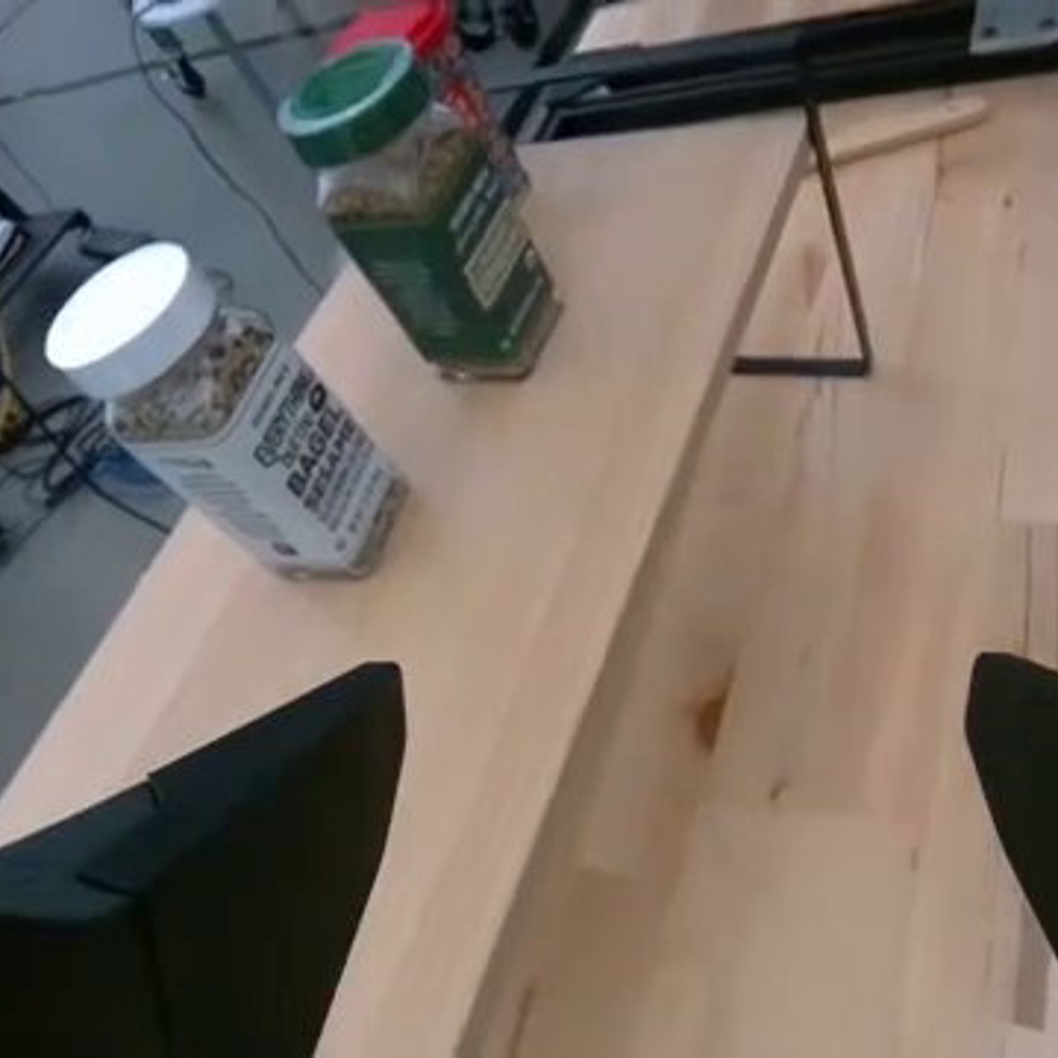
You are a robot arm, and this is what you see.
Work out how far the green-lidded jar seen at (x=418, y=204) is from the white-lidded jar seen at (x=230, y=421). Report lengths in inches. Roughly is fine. 3 in
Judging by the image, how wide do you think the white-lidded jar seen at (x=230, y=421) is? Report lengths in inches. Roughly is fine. 2 in
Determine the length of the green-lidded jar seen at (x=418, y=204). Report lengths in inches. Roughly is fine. 4 in
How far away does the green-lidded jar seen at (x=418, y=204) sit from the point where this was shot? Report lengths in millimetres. 283 mm
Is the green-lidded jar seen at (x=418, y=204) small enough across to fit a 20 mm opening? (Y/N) N
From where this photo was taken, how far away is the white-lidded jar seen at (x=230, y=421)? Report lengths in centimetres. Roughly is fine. 26 cm
